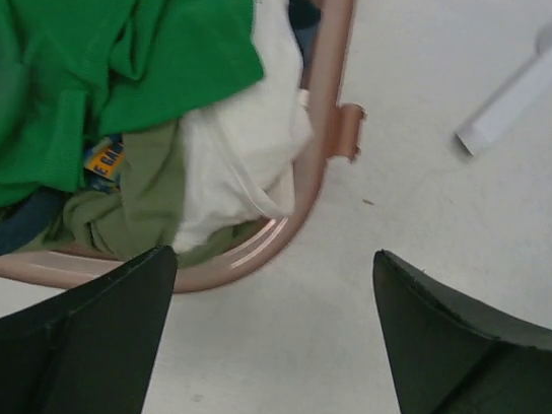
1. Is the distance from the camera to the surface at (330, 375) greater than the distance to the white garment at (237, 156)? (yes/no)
yes
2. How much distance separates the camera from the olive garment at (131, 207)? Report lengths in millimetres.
about 215 millimetres
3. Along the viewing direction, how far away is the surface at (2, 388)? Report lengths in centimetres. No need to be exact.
about 6 centimetres
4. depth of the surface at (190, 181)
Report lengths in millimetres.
about 231 millimetres
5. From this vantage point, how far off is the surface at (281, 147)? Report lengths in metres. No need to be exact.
about 0.25 metres
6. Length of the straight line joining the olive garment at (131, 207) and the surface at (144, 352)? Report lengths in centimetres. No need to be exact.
about 11 centimetres
